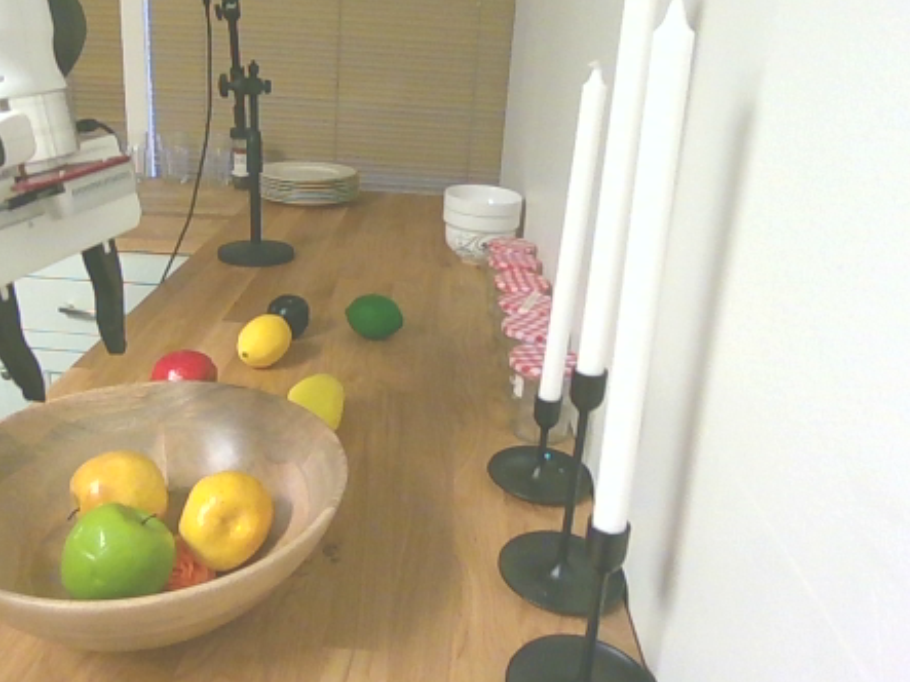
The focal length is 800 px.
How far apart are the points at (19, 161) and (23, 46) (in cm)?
7.8
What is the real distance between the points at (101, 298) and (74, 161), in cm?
11.7
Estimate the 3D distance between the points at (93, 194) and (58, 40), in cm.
13.2
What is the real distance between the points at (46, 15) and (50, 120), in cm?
7.3
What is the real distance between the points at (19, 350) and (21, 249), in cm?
7.4
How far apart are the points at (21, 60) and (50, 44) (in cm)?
3.3
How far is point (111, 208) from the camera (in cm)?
65.5
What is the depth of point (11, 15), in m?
0.53
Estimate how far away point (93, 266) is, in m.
0.66
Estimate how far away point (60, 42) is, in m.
0.65
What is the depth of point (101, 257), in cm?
65.6
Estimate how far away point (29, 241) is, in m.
0.58
